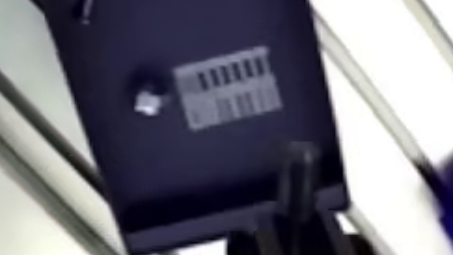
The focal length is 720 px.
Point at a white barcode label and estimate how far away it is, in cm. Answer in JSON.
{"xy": [226, 84], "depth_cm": 37.4}
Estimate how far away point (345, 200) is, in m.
0.373
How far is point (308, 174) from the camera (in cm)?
17.0
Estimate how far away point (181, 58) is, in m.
0.370
